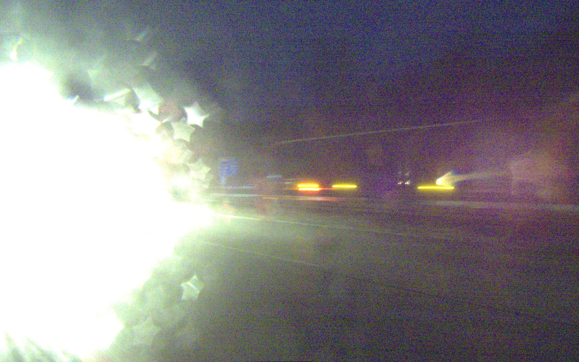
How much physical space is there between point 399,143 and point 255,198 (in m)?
8.69

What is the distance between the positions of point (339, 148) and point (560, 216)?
12.8m

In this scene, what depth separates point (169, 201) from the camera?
19732mm

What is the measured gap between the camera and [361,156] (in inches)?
720

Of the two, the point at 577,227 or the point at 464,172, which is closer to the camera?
the point at 577,227

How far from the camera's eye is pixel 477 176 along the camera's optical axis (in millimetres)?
14346

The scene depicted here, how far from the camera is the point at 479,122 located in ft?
46.9

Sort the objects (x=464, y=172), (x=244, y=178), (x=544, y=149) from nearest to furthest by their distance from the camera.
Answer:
(x=544, y=149) < (x=464, y=172) < (x=244, y=178)

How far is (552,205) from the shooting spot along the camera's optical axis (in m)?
8.76

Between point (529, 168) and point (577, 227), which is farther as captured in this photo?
point (529, 168)

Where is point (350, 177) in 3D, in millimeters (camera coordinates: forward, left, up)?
(18728, -4069, 139)

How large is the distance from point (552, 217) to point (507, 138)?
26.1 ft

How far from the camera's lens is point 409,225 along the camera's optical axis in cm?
920

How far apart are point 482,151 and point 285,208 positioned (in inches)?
381

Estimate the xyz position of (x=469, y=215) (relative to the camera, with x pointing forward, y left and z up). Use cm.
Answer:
(826, -508, -95)

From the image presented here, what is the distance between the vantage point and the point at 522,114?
1322 centimetres

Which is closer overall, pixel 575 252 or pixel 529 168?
pixel 575 252

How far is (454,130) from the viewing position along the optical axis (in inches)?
590

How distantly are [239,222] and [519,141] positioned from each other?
1270 cm

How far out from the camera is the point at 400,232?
29.4 feet

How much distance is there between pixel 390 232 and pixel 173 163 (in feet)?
178

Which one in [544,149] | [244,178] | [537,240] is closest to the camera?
[537,240]

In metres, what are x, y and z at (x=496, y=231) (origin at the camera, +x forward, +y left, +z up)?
(7.80, -5.49, -1.30)
